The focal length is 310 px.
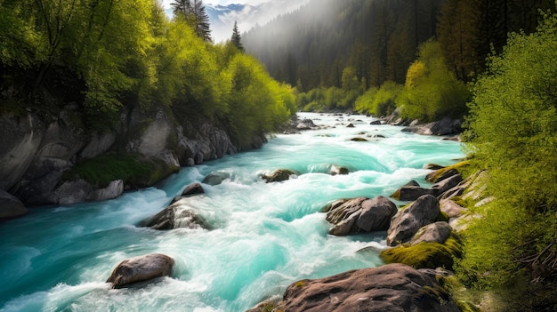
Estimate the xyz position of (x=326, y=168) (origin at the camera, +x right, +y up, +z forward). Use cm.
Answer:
(399, -102, 2575)

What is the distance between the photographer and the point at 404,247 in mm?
11555

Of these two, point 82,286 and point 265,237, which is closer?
point 82,286

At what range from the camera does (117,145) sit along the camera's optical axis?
23547 millimetres

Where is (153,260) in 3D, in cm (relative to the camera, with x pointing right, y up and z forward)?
(-456, -383, 1142)

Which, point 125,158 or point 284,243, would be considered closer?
point 284,243

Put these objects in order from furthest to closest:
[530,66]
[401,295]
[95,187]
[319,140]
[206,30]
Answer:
[206,30], [319,140], [95,187], [530,66], [401,295]

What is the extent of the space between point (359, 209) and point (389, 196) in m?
4.64

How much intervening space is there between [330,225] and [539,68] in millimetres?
10120

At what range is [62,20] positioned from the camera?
56.8ft

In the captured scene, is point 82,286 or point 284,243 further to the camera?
point 284,243

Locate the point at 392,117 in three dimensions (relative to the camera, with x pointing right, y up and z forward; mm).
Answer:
(21317, 7133, 58406)

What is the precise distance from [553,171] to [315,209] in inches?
464

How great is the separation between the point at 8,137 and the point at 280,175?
53.7ft

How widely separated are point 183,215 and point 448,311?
1300 cm

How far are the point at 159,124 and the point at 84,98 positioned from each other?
583cm

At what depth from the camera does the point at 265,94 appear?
39719 mm

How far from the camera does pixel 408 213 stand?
1323 cm

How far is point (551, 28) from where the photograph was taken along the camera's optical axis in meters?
8.93

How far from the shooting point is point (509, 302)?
7.24 metres

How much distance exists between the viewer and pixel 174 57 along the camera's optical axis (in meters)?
27.6

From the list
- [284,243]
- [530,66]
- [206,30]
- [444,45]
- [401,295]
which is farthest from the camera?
[206,30]

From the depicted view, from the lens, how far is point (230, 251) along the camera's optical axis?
13.4 meters
